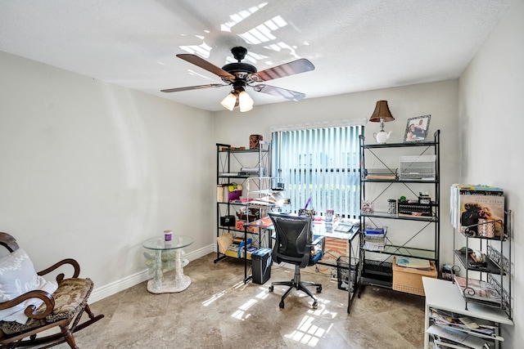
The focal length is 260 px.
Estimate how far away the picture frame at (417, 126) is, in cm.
282.0
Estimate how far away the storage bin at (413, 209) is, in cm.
278.1
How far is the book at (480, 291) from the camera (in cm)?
177.1
